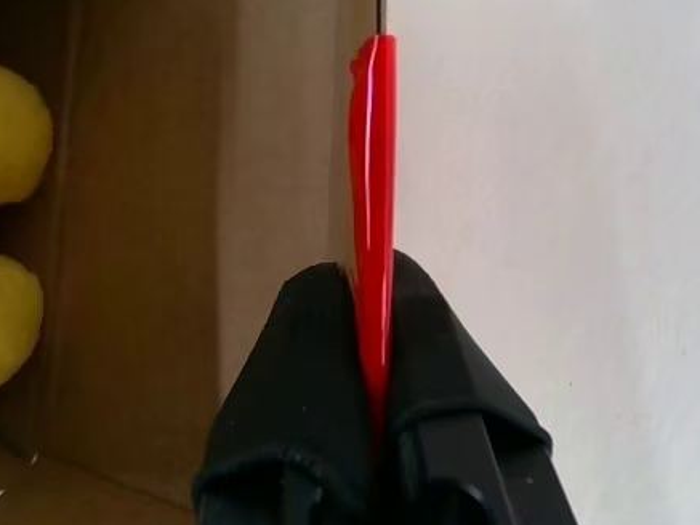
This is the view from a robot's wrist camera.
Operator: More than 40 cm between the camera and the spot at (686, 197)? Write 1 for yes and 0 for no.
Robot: 0
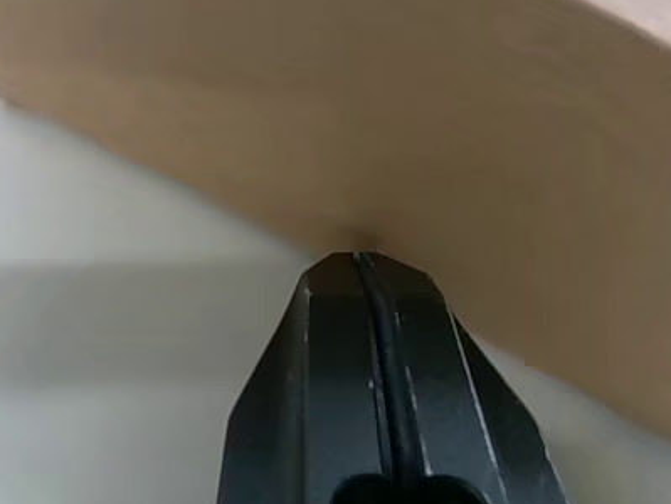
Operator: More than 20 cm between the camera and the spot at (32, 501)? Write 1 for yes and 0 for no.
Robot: 0
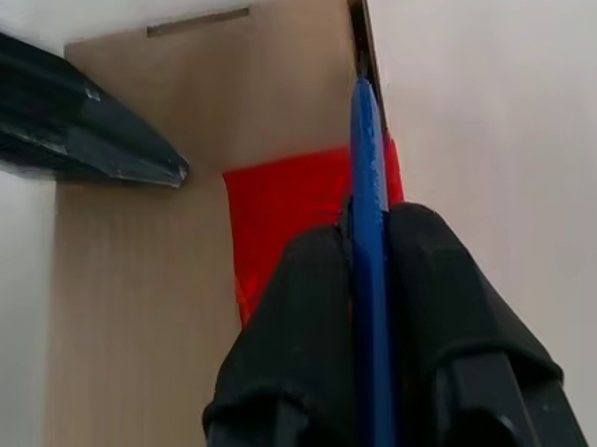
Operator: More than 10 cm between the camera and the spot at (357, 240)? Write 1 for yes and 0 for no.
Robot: 0
